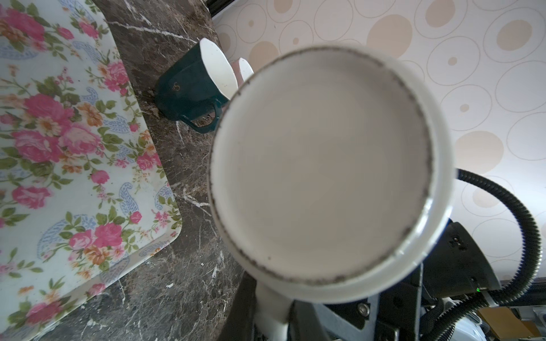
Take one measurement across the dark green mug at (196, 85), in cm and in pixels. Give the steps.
Real size ≈ 12.2 cm
Edge pixels: (176, 120), (219, 47)
Size in pixels = √((219 - 176)² + (120 - 47)²) = 85 px
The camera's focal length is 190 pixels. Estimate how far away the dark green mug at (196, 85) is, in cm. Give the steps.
Distance = focal length · real size / size in pixels = 190 · 12.2 / 85 = 27.3 cm
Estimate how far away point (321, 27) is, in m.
0.547
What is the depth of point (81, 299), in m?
0.156
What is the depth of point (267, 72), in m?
0.061
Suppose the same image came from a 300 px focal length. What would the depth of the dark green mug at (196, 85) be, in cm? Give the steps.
Distance = focal length · real size / size in pixels = 300 · 12.2 / 85 = 43.1 cm
